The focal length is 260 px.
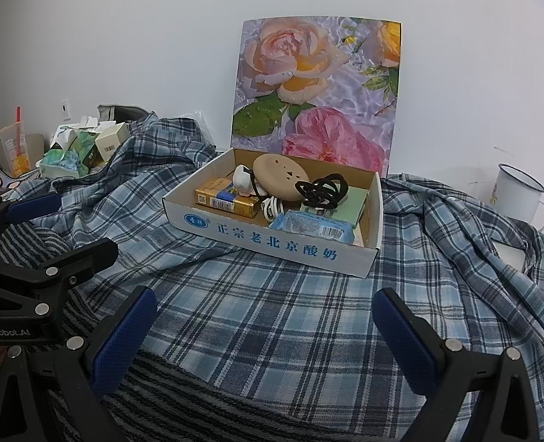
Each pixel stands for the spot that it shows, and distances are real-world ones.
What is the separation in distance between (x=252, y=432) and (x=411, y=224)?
0.300m

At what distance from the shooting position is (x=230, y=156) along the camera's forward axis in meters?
0.408

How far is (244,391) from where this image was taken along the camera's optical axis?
14.6cm

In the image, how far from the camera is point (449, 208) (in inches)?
11.19

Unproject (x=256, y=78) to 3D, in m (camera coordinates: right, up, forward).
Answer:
(-0.027, 0.264, 0.421)

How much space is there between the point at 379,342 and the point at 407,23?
0.482 meters

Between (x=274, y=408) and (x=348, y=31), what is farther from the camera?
(x=348, y=31)

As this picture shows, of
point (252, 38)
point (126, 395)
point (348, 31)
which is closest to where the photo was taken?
point (126, 395)

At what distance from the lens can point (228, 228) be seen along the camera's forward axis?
260 millimetres

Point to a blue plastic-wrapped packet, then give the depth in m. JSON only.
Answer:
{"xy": [310, 226], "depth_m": 0.245}

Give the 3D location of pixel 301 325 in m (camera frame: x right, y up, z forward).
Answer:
(0.024, -0.085, 0.196)

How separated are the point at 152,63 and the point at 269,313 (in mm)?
644

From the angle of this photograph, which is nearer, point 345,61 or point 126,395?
point 126,395

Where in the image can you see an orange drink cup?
(15, 151)

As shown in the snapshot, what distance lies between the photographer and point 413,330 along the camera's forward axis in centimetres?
7.0

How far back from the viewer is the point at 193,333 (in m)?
0.185

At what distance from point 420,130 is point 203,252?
42.4cm

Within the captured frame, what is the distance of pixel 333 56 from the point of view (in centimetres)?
35.7

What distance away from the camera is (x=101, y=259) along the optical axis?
0.124 meters
